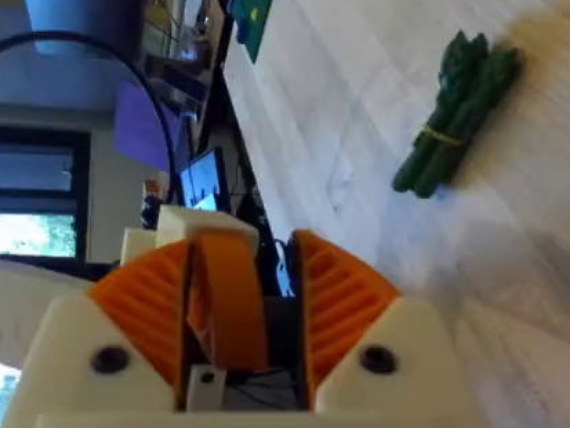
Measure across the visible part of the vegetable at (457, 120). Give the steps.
Physical size ≈ 9.0 cm
Endpoints: (427, 198), (489, 42)
Size in the image = √((489 − 427)² + (198 − 42)²) = 168 px
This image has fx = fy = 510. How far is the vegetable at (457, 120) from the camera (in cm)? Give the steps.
Distance = focal length × physical size ÷ size in the image = 510 × 9.0 ÷ 168 = 27.3 cm
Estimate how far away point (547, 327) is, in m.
0.236
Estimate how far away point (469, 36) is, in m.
0.290
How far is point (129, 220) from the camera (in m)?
3.137
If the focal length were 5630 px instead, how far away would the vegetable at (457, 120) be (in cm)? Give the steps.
Distance = focal length × physical size ÷ size in the image = 5630 × 9.0 ÷ 168 = 301.6 cm
